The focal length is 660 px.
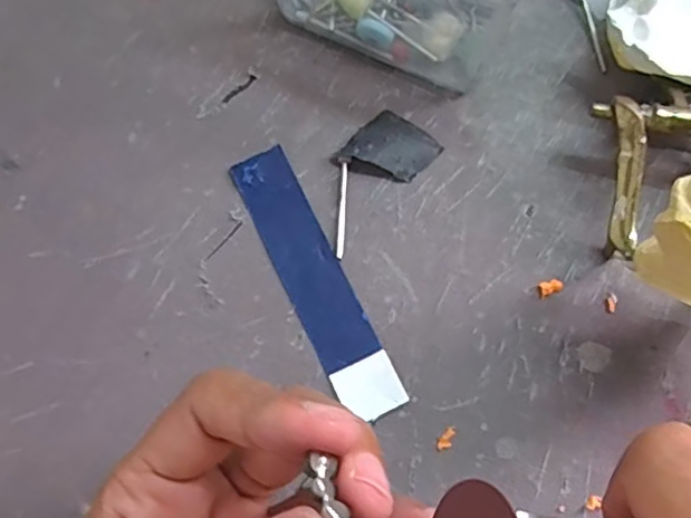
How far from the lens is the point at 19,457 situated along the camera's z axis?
0.703 feet

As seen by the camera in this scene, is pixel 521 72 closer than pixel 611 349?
No

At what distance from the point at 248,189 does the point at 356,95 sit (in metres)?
0.056

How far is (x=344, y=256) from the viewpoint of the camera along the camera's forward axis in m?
0.233

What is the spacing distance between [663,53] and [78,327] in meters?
0.220

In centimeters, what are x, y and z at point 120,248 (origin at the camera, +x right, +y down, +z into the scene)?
(-8.0, -0.4, 23.5)

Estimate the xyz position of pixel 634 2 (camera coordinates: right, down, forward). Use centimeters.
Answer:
(9.8, -8.7, 22.0)

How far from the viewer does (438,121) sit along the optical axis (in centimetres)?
24.9

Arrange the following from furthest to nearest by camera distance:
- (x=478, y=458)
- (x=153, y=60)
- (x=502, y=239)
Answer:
(x=153, y=60) → (x=502, y=239) → (x=478, y=458)

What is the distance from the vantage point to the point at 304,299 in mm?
228

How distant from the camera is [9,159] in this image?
246mm

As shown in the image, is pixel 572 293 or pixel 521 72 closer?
pixel 572 293

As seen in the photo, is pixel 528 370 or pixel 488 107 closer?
pixel 528 370

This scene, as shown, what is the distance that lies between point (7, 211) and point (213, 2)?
11.3 centimetres

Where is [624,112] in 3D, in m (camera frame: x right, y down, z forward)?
(0.093, -0.049, 0.214)

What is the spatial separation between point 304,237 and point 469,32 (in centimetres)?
10.6

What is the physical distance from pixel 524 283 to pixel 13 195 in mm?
186

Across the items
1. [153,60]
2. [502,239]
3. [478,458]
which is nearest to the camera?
[478,458]

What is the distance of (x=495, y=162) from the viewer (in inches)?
9.58

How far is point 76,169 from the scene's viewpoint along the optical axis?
0.245 m

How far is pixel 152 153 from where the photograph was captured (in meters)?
0.246

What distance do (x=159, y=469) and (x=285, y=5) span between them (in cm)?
17.7

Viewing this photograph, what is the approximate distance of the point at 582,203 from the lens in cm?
23.8
